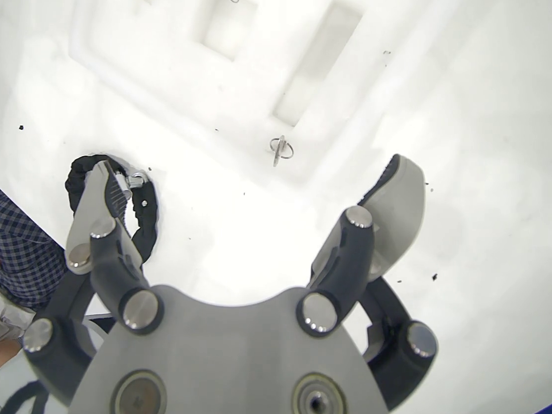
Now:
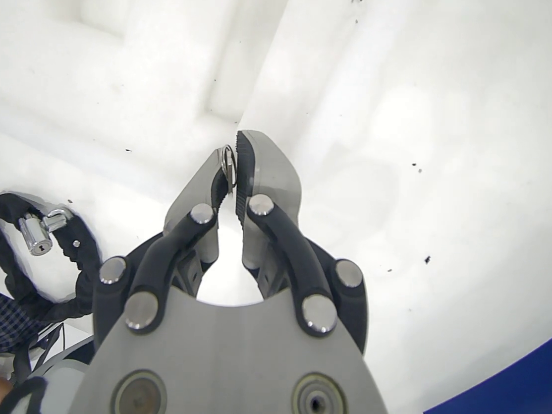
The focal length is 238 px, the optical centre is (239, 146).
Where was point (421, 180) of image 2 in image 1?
[432, 199]
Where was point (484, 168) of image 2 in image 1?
[487, 198]
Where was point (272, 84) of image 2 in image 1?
[323, 100]
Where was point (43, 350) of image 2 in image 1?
hidden
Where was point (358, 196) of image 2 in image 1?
hidden
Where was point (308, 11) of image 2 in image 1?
[354, 58]
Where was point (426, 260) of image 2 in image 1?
[433, 277]
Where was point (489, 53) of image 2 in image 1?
[491, 103]
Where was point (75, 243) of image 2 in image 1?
[143, 202]
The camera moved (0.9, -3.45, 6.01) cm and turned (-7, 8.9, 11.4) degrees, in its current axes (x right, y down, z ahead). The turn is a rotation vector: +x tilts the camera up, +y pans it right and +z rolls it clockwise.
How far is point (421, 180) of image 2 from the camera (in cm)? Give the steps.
In image 1: (432, 199)
Lens distortion: too large to triangulate
Depth ~ 15.8 cm
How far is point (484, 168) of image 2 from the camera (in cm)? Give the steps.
In image 1: (487, 198)
Lens distortion: too large to triangulate
Depth ~ 14.7 cm
